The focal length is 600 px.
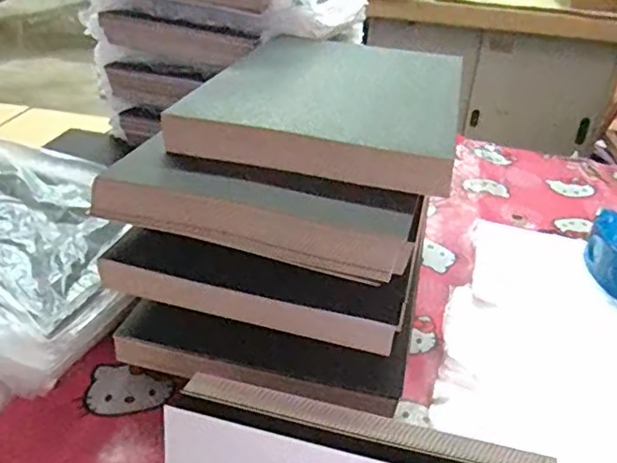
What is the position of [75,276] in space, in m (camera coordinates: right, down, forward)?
(-0.221, 0.043, 0.565)

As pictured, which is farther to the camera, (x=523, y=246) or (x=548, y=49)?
(x=548, y=49)

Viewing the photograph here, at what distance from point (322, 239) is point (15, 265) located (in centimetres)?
30.9

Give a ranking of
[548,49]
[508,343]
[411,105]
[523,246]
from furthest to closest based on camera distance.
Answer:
1. [548,49]
2. [523,246]
3. [508,343]
4. [411,105]

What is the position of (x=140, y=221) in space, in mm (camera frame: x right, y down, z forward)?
(-136, -8, 483)

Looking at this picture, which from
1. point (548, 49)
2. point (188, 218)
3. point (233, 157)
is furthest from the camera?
point (548, 49)

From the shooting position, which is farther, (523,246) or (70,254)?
(523,246)

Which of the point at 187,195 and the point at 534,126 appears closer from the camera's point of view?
the point at 187,195

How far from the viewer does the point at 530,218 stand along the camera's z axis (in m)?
0.893

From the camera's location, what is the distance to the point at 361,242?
1.520 ft

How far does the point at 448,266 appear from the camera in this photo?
2.573 ft

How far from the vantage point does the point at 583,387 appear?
0.596m

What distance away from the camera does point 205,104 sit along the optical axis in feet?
1.805

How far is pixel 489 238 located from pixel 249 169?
0.425 metres

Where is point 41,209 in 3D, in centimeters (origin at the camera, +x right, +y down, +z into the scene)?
(-29.7, -2.5, 66.4)

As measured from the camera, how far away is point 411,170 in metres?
0.486

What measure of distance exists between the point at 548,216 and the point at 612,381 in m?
0.369

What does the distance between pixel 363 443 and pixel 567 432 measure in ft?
0.824

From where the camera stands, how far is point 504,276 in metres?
0.747

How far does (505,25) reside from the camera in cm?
193.3

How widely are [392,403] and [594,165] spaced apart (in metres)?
0.800

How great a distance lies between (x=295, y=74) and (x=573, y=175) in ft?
2.071

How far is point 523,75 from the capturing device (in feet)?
6.656
